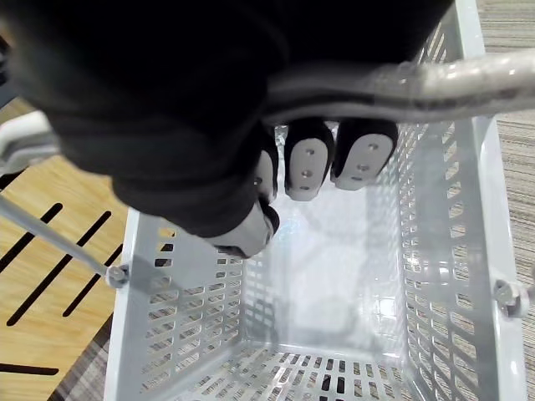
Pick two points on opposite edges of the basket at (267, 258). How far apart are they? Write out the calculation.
Actual span ≈ 23.0 cm
Opposite edges: (123, 258), (513, 258)
Span in the image = 513 - 123 = 390 px
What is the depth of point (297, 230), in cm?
34.7
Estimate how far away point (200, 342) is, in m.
0.268
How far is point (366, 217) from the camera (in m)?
0.328
